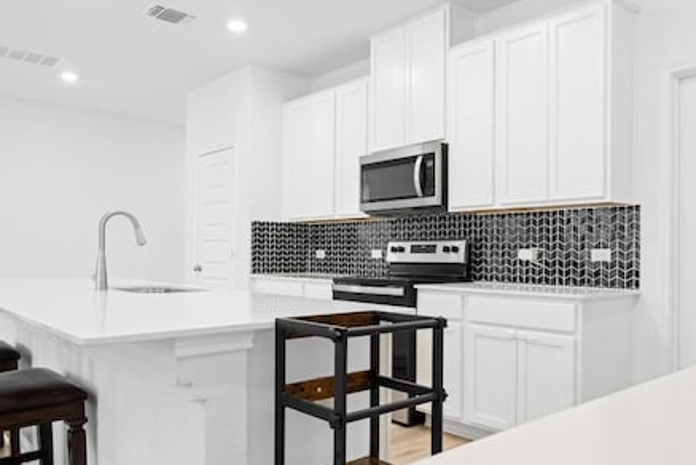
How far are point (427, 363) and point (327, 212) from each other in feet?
5.73

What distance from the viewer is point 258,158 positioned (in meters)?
5.21

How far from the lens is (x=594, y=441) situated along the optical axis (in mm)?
493

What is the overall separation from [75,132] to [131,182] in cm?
80

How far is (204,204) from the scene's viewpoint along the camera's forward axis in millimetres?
5708

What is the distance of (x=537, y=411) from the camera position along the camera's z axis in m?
3.02

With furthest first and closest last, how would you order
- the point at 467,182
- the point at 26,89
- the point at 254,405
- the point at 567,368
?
1. the point at 26,89
2. the point at 467,182
3. the point at 567,368
4. the point at 254,405

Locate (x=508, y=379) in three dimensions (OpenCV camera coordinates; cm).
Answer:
(86, 79, 317)

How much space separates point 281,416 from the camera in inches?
60.2

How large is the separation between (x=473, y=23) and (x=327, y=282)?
205 cm

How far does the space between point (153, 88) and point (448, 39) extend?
3.18 metres

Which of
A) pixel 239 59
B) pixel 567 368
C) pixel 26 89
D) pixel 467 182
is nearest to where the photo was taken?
pixel 567 368

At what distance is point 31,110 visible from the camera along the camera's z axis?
6364 millimetres

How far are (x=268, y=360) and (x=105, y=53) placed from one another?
400 centimetres

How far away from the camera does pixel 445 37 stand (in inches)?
151

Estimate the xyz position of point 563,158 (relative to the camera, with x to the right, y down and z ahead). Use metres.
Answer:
(1.16, -0.40, 3.26)

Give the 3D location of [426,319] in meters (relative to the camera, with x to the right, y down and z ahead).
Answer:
(0.21, 0.23, 1.59)

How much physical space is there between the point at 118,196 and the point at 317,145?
316 cm

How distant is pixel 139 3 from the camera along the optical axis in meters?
3.87

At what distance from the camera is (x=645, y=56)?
3198 mm

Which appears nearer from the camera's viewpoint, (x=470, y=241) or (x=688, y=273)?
(x=688, y=273)

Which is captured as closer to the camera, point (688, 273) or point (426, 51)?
point (688, 273)

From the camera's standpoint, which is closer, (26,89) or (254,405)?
(254,405)
